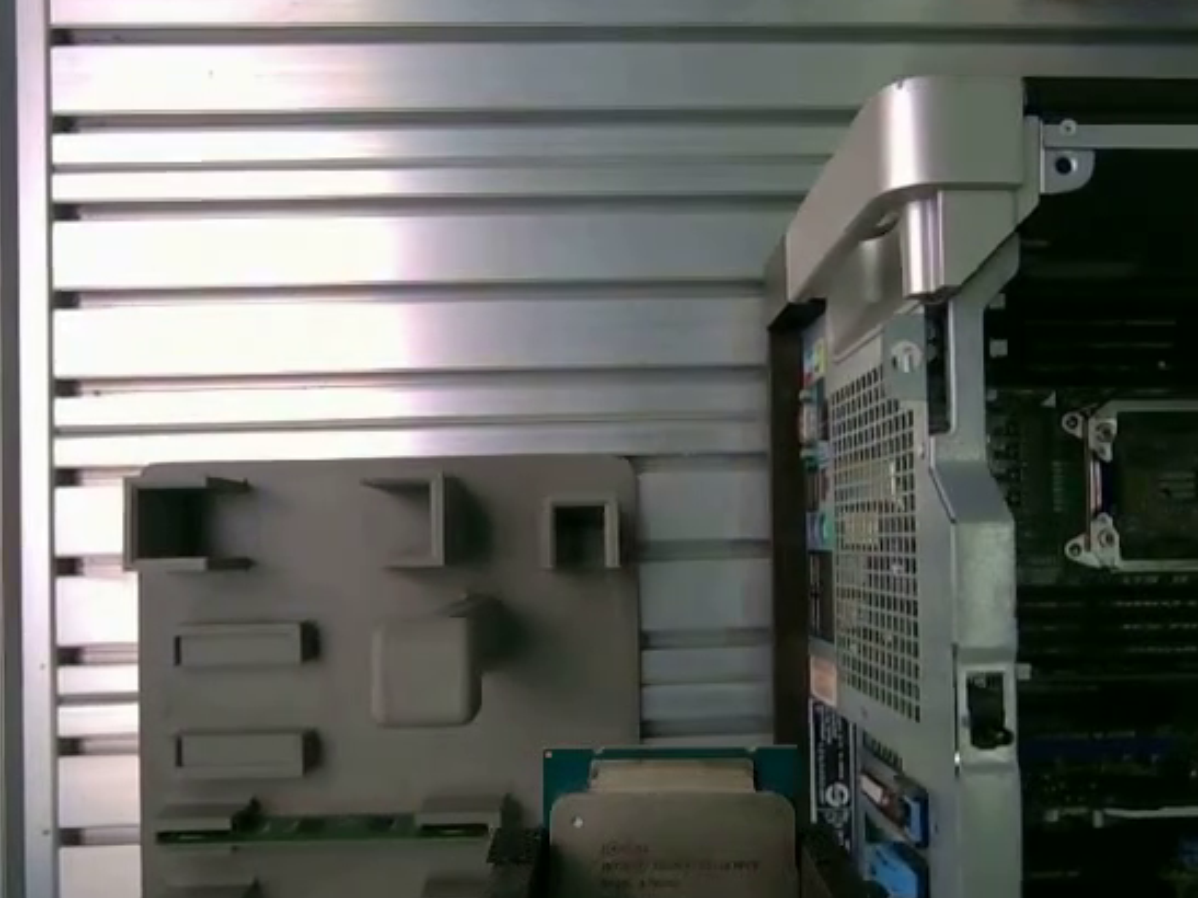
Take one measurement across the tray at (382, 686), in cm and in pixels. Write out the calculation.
Real size ≈ 21.8 cm
Edge pixels: (140, 702), (639, 691)
Apparent size = √((639 - 140)² + (702 - 691)²) = 499 px
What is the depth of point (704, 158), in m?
0.40
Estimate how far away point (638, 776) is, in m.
0.15
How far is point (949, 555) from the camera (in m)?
0.23
